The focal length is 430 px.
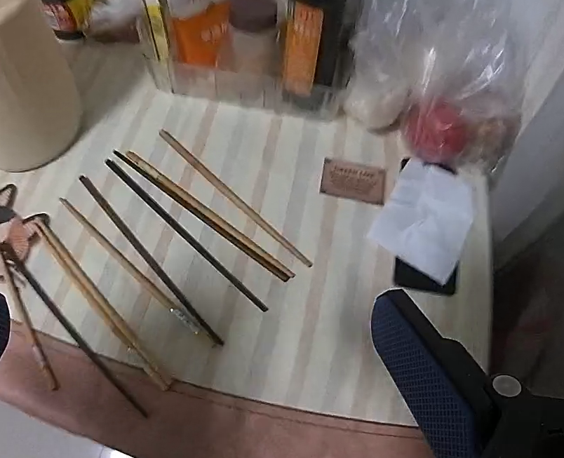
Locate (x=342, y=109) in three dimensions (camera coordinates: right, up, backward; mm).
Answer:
(76, 141, -506)

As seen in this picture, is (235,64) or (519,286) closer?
(235,64)

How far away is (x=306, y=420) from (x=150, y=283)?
0.655 ft

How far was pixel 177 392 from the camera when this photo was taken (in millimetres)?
370

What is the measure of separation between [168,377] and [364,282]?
0.691 ft

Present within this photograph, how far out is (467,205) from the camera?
0.47m

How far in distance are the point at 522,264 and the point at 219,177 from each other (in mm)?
520

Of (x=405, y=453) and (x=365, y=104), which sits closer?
(x=405, y=453)

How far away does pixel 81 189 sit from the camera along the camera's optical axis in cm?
45.0

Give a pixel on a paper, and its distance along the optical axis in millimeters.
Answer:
[426,226], 451 millimeters

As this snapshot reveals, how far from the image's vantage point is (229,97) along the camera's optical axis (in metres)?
0.51

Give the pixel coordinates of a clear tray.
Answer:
(229,85)

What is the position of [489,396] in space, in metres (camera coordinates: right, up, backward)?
(0.045, -0.036, -0.080)

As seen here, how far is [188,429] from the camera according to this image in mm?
356

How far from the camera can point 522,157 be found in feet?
1.69

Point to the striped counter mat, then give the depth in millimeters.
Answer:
(306,324), 411 millimeters

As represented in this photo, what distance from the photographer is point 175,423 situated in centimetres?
35.7

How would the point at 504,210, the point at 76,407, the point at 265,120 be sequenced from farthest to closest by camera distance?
the point at 504,210 → the point at 265,120 → the point at 76,407

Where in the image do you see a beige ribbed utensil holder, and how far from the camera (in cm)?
(1,71), 32.5 cm

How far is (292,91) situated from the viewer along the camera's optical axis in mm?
483

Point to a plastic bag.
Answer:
[447,36]

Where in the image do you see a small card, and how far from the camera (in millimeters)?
[356,178], 488 millimeters

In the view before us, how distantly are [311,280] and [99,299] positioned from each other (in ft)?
0.68
